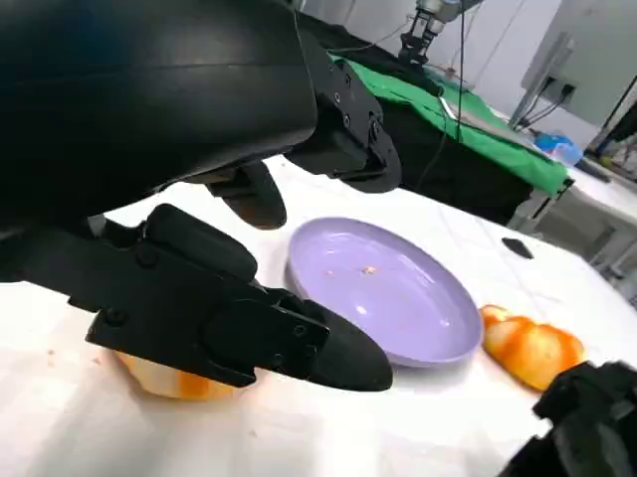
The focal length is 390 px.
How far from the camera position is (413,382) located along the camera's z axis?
30.8 centimetres

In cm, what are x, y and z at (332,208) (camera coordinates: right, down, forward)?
(1.2, -4.2, 51.5)

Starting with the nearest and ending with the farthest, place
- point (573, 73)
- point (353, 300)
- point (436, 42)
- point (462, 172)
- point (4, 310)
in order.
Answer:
1. point (4, 310)
2. point (353, 300)
3. point (462, 172)
4. point (573, 73)
5. point (436, 42)

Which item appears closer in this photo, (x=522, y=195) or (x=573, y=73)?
(x=522, y=195)

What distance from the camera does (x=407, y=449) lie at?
256 millimetres

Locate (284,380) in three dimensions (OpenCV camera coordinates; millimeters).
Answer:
(-27, 95, 264)

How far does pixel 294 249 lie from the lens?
1.174 ft

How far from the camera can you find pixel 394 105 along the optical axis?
0.875 m

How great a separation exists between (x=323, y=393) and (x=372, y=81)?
798 millimetres

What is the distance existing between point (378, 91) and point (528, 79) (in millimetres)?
1046

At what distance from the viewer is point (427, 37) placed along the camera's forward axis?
1263 millimetres

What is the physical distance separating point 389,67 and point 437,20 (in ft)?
1.027

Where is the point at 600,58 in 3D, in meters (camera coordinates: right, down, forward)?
(0.882, -0.583, 1.233)

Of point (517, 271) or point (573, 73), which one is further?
point (573, 73)

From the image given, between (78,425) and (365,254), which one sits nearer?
(78,425)

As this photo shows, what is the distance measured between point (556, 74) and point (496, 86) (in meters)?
0.769

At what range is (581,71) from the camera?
129.7cm

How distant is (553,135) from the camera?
4.394ft

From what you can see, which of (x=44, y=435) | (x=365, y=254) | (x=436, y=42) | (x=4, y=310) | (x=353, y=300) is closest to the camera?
(x=44, y=435)

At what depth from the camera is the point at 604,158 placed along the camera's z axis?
2346 millimetres

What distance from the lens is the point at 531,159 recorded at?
3.065 ft

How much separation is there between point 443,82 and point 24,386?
147.1 centimetres

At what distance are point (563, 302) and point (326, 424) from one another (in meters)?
0.456
